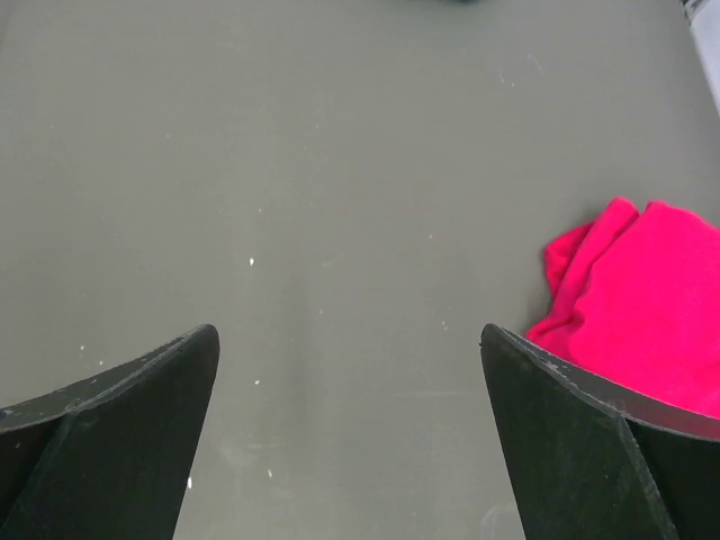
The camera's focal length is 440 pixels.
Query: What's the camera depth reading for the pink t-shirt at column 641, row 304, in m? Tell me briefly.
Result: Approximately 0.361 meters.
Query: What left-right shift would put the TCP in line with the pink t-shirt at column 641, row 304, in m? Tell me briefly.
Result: Around 0.238 meters right.
